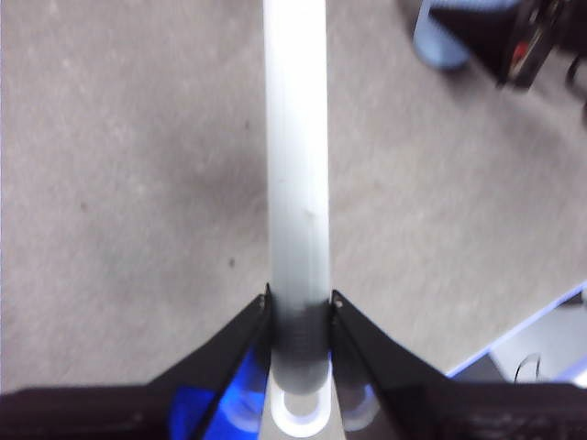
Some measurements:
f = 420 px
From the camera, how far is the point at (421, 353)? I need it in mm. 310 millimeters.
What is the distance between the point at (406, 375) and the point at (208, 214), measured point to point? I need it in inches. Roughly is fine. 11 inches.
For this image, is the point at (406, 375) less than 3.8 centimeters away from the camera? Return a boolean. False
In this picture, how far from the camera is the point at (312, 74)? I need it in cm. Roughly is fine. 11 centimeters.
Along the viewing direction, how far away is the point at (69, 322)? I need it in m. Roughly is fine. 0.30 meters.
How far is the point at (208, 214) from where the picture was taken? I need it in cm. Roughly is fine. 33 centimeters.
